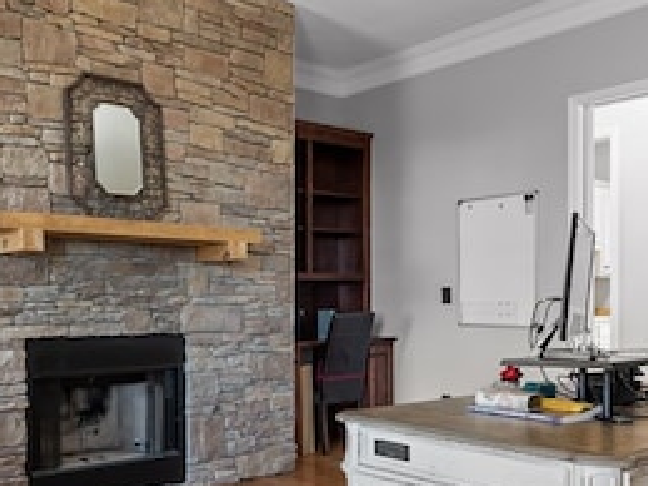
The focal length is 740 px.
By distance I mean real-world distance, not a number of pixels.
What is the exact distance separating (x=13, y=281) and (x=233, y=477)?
1.79m

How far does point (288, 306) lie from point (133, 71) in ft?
5.70

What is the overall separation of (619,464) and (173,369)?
2881 millimetres

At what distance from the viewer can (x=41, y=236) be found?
3.23m

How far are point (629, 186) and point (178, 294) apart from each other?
3994 mm

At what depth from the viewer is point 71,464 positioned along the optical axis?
3.68 metres

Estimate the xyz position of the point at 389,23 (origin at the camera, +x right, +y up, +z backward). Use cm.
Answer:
(40, 150, -541)

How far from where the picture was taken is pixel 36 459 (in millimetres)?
3482

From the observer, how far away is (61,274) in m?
3.61

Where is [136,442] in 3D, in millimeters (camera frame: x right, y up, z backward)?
(-1091, -1151, -4085)

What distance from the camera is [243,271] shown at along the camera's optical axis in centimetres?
451

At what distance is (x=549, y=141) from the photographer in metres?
5.25

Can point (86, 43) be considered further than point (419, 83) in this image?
No

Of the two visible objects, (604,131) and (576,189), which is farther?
(604,131)

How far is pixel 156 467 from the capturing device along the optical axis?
3.95 metres

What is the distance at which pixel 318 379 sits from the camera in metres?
5.14

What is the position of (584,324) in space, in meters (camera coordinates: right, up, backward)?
(0.75, -0.25, -2.37)

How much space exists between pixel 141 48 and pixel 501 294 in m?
2.93

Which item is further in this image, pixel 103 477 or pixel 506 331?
pixel 506 331

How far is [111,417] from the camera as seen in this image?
13.2 ft

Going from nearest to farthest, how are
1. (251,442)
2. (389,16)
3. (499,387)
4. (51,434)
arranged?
1. (499,387)
2. (51,434)
3. (251,442)
4. (389,16)

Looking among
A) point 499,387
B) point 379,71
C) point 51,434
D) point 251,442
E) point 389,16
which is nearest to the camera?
point 499,387

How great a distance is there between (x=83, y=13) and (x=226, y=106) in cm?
103
